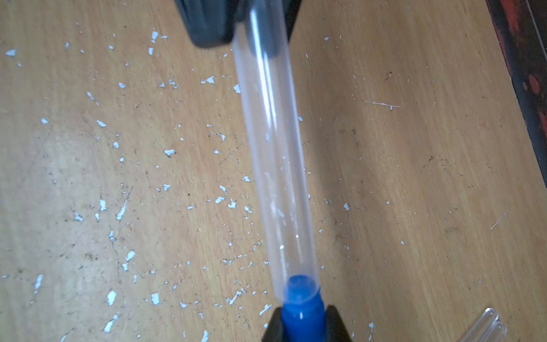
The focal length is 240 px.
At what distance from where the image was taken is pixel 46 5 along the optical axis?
225mm

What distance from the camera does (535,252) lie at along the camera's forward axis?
315mm

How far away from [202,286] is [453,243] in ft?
0.984

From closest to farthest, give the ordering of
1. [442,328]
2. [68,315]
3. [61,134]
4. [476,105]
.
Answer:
[68,315] → [61,134] → [442,328] → [476,105]

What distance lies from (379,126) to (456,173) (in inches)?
5.24

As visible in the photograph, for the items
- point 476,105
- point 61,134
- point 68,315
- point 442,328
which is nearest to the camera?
point 68,315

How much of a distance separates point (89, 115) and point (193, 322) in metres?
0.179

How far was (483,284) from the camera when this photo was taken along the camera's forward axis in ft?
0.910

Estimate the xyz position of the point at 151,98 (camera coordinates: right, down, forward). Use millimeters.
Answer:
(-106, -60, 229)

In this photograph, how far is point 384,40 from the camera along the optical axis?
0.318 m

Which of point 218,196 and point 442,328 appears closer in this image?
point 218,196

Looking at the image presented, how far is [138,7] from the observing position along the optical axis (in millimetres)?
244

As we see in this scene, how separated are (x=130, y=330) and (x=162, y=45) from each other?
228 millimetres

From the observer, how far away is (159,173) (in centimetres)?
21.7

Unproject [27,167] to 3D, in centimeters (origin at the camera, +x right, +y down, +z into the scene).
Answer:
(-17.9, -0.1, 19.7)

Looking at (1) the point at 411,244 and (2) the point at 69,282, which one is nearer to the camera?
(2) the point at 69,282

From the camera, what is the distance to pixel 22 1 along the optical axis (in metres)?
0.222

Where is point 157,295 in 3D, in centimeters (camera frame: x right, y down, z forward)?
(-9.1, 9.3, 19.7)

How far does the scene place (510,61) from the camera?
39.8cm

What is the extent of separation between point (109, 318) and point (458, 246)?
0.372 m

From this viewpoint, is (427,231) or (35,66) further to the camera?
(427,231)

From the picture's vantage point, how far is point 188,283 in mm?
204

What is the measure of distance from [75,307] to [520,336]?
19.54 inches
